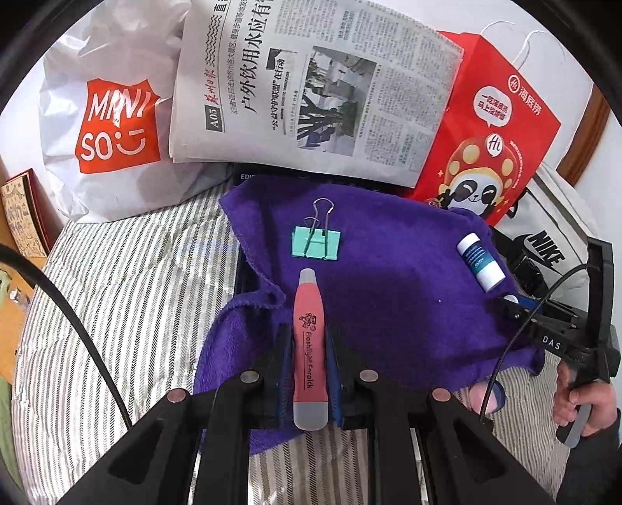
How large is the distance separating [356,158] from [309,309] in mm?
168

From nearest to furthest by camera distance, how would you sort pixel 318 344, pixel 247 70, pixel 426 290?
pixel 318 344 < pixel 247 70 < pixel 426 290

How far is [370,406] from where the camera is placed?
0.066 meters

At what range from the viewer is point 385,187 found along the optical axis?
26.0 centimetres

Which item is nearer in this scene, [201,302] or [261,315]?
[261,315]

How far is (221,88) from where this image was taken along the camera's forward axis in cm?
12.3

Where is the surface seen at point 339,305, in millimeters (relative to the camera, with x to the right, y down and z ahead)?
(27, 30, 193)

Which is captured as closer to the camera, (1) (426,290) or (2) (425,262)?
(1) (426,290)

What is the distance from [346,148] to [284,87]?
83 mm

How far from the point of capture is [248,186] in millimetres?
212

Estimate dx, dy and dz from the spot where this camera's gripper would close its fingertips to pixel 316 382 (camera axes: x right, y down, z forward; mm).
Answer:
(5, 18, -27)

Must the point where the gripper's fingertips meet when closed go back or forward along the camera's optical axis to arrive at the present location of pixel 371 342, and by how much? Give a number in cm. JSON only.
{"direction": "forward", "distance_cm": 4.8}

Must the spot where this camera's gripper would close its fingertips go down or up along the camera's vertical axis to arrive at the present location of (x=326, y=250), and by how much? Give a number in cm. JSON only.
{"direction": "up", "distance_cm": 5.1}

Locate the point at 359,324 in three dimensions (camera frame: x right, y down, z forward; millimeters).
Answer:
(43, 45, 186)

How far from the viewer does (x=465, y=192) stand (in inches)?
10.41

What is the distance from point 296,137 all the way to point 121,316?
0.697 ft

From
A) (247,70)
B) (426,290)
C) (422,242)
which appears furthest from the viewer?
(422,242)

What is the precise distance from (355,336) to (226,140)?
16.8 cm

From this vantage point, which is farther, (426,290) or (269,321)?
(426,290)

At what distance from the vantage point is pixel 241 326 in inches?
5.22

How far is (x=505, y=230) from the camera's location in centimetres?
32.0

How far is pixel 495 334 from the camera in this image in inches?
8.17

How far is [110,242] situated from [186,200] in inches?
3.91

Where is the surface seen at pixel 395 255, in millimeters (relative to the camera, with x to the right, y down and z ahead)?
(96, -15, 244)

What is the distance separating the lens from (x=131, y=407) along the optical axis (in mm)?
113

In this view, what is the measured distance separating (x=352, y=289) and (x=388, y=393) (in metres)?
0.141

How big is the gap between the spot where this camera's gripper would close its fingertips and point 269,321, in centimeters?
4.6
